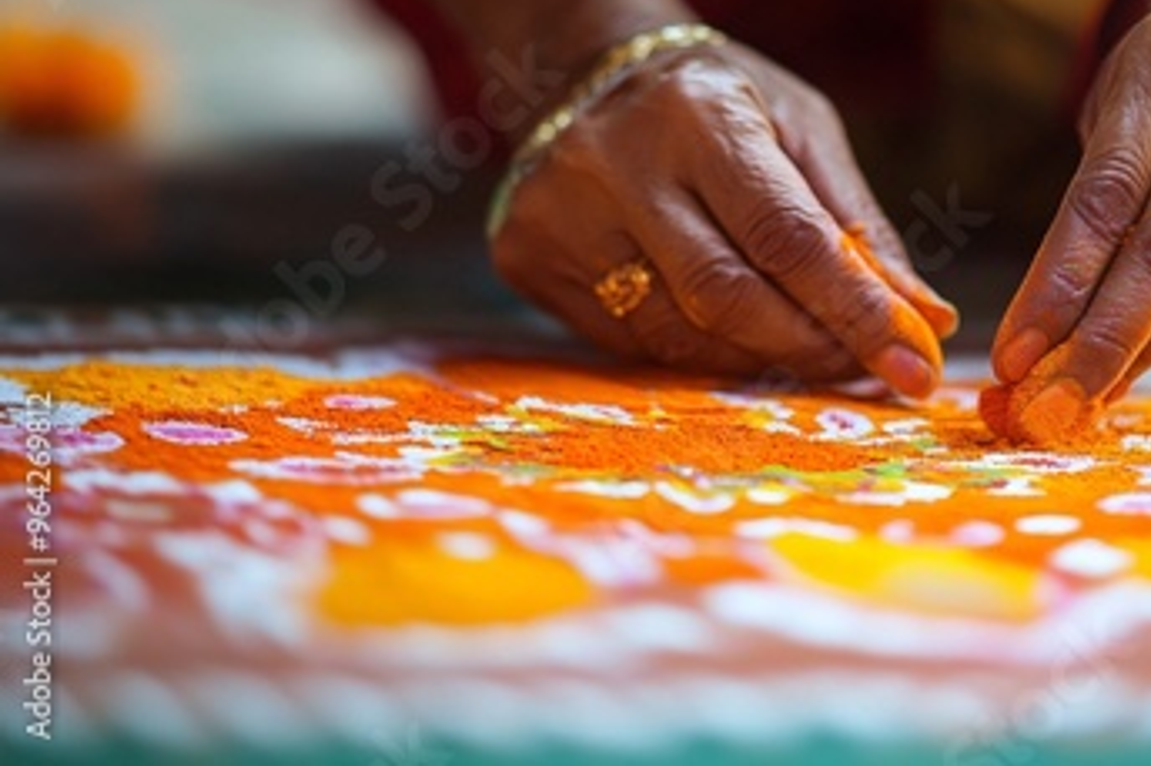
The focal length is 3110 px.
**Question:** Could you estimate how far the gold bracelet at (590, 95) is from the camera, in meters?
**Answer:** 0.756 meters

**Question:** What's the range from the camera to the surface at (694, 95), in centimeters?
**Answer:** 73.0 centimeters

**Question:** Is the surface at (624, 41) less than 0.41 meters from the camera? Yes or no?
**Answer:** no

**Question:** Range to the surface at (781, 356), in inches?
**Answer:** 28.6 inches

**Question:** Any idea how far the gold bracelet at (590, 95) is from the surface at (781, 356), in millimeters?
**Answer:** 84 millimeters

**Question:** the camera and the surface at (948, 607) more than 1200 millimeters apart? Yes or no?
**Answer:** no

